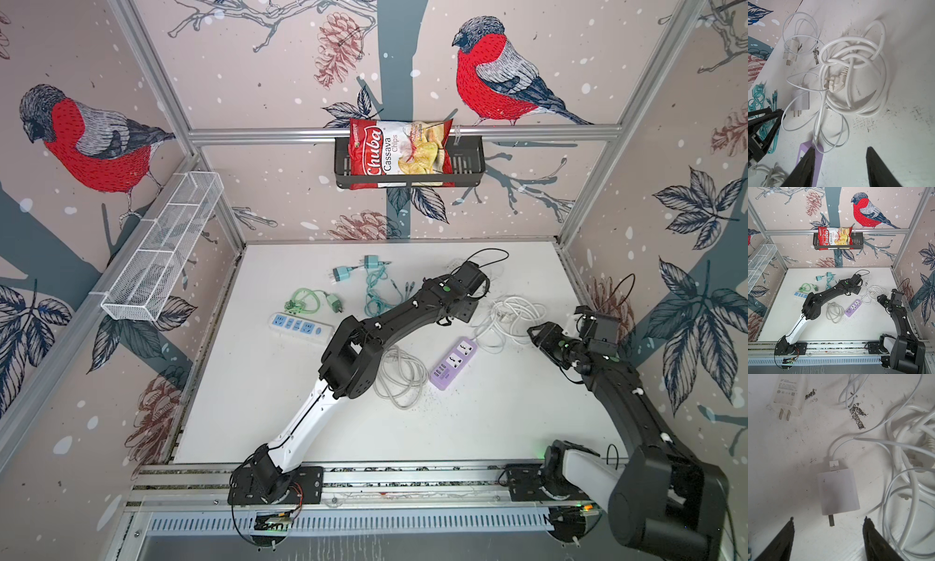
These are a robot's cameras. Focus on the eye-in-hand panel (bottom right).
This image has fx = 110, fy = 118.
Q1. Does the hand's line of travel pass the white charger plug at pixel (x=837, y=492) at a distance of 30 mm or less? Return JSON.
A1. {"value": true}

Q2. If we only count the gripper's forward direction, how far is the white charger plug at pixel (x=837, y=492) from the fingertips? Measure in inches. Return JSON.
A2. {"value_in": 1.8}

